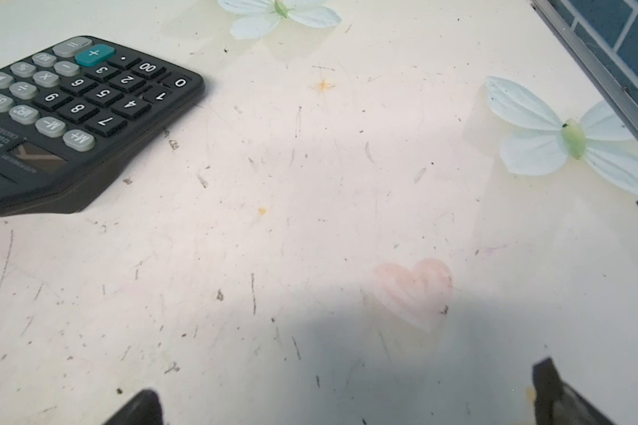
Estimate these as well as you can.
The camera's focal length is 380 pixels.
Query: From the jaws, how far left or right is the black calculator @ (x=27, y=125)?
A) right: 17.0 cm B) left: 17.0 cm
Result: B
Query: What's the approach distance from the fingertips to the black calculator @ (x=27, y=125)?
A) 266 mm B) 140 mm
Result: B
